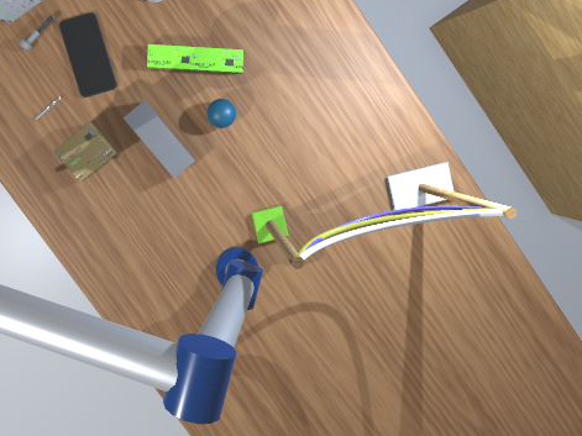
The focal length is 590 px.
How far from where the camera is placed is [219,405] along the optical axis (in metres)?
0.62

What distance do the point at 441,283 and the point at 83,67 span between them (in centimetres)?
83.3

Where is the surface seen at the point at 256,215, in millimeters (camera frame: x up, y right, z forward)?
(6, -69, 1161)

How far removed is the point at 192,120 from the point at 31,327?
1.971 ft

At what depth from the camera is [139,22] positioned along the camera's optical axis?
1.08 meters

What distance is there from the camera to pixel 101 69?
1075mm

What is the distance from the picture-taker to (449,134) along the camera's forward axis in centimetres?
216.4

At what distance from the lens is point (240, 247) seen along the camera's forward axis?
1.17 meters

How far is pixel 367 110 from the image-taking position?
117.9cm

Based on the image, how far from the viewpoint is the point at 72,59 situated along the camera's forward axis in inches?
41.87

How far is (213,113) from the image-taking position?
108.0cm

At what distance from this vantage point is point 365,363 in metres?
1.26

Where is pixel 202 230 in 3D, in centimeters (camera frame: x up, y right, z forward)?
(-2.4, -17.6, 116.4)

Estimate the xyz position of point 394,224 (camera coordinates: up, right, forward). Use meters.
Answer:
(-0.008, 0.161, 0.958)

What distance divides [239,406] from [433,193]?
0.57 m
